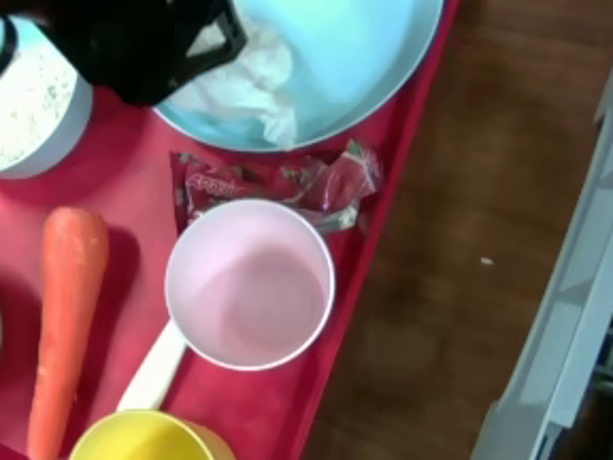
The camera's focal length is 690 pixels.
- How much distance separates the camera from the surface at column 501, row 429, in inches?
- The depth is 12.8 inches.
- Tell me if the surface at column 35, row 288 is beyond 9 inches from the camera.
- yes
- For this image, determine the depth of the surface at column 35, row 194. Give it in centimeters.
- It's about 42.2 centimeters away.
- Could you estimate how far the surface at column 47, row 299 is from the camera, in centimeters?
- About 37.3 centimeters.
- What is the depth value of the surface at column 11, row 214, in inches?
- It's about 16.6 inches away.
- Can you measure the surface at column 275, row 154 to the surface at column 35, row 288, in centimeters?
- That's roughly 16.9 centimeters.
